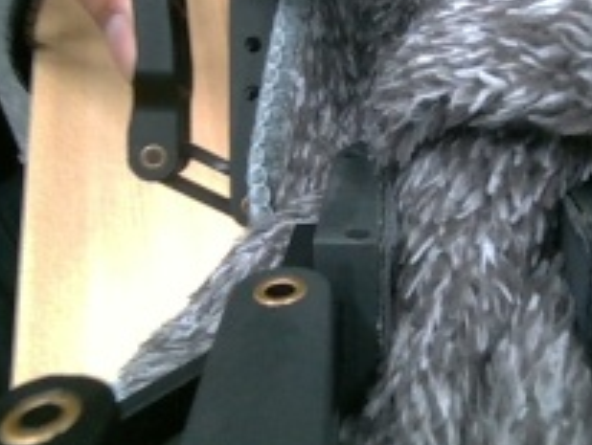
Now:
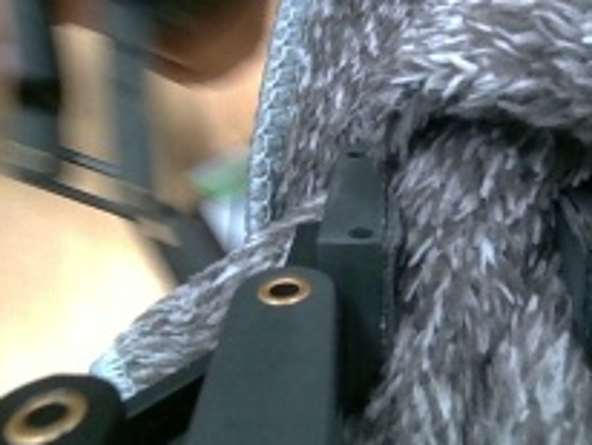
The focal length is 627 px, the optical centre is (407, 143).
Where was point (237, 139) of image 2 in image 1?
hidden
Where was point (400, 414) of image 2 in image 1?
moved
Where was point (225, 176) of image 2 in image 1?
hidden
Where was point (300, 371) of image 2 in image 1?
on the gripper
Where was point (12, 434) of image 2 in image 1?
on the gripper
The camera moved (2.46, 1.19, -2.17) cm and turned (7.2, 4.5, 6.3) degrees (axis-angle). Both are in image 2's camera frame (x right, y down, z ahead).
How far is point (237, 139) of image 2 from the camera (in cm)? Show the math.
Same point in image 1: hidden, so can't triangulate
Estimated depth ≈ 28.4 cm
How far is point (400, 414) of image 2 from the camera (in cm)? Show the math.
Same point in image 1: it moved, so can't triangulate
Estimated depth ≈ 7.3 cm
